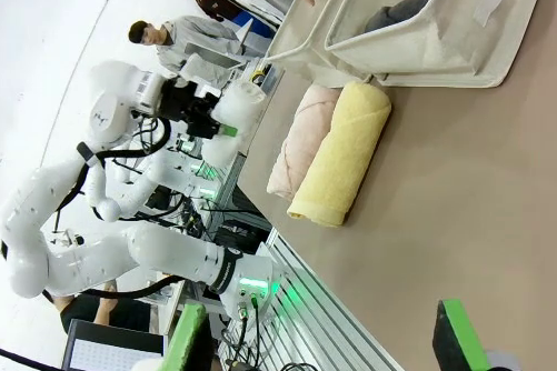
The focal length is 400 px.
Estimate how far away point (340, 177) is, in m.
0.559
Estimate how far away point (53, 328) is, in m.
3.681
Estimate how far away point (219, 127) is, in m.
0.838
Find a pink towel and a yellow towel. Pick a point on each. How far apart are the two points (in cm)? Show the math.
Pink towel: pixel (310, 124), depth ≈ 69.7 cm
Yellow towel: pixel (325, 197), depth ≈ 55.9 cm
Difference in the image plane ≈ 13.4 cm
Depth difference = 69.7 - 55.9 = 13.8 cm
Straight-line distance = √(difference in the image plane² + depth difference²) = √(13.4² + 13.8²) = 19.2 cm
